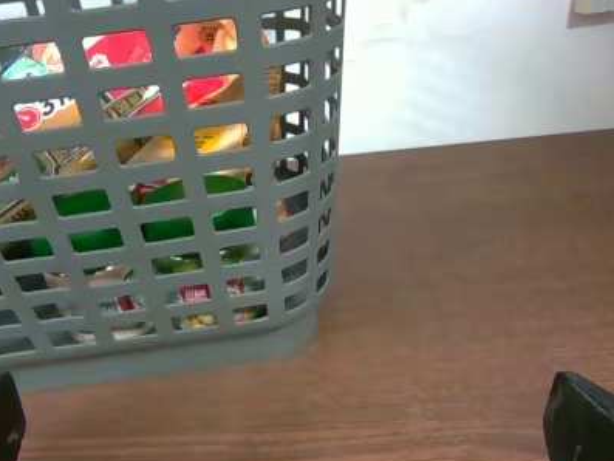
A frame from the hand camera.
### how far between the spot at pixel (588, 393) and the spot at pixel (161, 92)
Report lengths in mm. Digits only.
189

### Measured from the camera, is the spot at pixel (382, 373) farther than the spot at pixel (556, 36)?
No.

### What is the distance between the camera and the spot at pixel (336, 404)? Report lengths in mm. Digits only.
305

### Find the distance between the spot at pixel (588, 393) and the camera. Report lengths in mm. Digits only.
84

